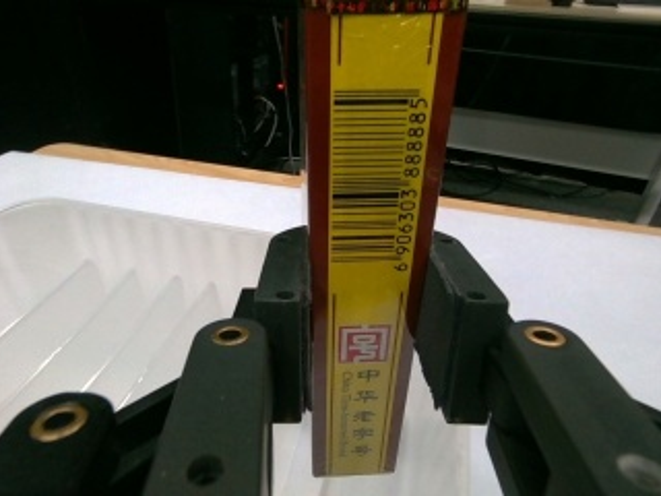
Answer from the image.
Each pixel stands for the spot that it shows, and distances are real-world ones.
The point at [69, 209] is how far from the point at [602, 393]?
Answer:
It's about 0.242 m.
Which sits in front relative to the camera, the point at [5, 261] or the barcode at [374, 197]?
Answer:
Pretty sure it's the barcode at [374, 197].
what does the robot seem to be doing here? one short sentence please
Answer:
the gripper is holding a narrow box upright between its jaws, over or near a clear plastic tray.
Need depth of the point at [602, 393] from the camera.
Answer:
It's roughly 0.059 m from the lens.
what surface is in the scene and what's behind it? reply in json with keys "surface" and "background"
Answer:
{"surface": "white tabletop with a wood-coloured edge", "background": "dark indoor area with some cables"}
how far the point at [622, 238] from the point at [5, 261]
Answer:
roughly 0.449 m
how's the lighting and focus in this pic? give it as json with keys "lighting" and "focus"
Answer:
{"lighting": "indoor light, bright tabletop with a dark background", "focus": "a bit soft and grainy, but the main printed digits are readable"}
